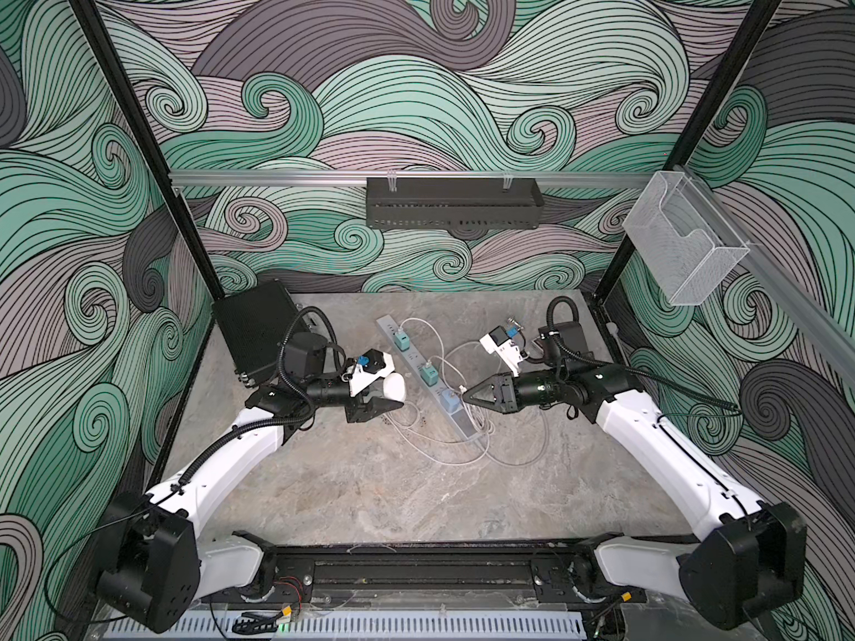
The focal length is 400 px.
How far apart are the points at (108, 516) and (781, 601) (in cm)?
69.5
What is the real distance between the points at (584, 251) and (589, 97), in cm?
43.4
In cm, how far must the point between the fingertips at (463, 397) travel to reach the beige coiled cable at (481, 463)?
25.0
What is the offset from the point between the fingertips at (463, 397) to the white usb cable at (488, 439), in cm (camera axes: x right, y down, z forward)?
9.3, 13.0, 19.3
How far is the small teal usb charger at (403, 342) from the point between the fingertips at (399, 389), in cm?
28.8
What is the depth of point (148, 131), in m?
0.882
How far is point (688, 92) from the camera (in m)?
0.835
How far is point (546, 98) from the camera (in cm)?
85.8
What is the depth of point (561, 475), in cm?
88.2
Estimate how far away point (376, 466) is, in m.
0.895
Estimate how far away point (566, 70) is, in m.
0.818
